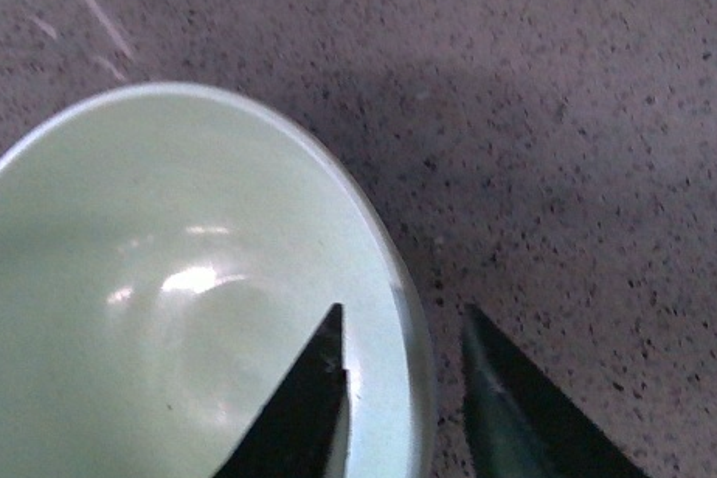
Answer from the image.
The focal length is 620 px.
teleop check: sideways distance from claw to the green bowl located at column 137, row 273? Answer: 7.2 centimetres to the left
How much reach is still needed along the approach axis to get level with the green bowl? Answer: 7.9 centimetres
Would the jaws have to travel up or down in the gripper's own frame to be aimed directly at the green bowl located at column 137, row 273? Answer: down
